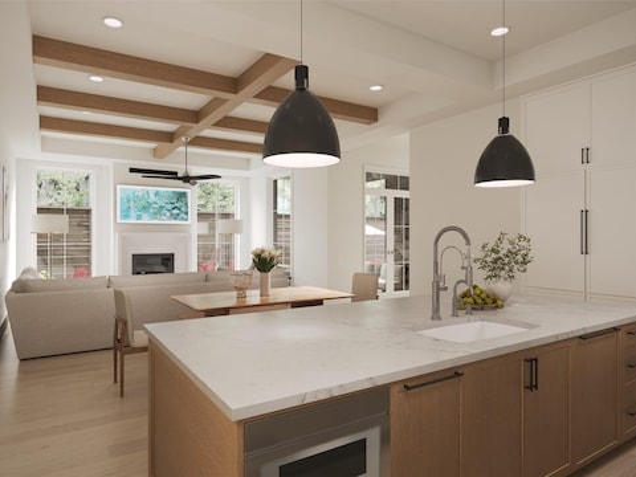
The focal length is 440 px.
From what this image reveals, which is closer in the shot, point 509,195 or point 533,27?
point 533,27

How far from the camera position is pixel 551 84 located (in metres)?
3.98

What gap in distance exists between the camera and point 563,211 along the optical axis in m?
3.97

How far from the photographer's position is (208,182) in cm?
874

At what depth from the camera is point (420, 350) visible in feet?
5.40

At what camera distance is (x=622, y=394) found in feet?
7.70

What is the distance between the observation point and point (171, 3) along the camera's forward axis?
2520 mm

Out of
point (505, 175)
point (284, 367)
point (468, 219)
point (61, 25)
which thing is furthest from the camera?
point (468, 219)

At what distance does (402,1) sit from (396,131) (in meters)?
2.75

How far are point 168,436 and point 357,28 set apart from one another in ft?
9.50

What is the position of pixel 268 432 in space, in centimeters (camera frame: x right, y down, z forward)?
(-14, 53, 119)

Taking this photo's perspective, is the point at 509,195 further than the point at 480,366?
Yes

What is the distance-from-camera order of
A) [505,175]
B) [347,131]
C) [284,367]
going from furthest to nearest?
[347,131], [505,175], [284,367]

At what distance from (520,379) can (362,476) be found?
0.84 meters

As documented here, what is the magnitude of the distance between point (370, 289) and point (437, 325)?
2625mm

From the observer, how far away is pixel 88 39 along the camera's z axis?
3428 mm

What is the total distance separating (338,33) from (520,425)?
265 cm

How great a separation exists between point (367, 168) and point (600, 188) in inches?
146

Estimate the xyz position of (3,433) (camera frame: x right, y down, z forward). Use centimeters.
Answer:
(-194, 120, 258)

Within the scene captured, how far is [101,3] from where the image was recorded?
8.11ft

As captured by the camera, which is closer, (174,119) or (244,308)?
(244,308)

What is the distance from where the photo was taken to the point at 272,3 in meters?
2.79

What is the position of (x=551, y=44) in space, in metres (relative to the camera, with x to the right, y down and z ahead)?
(1.91, -1.59, 3.69)
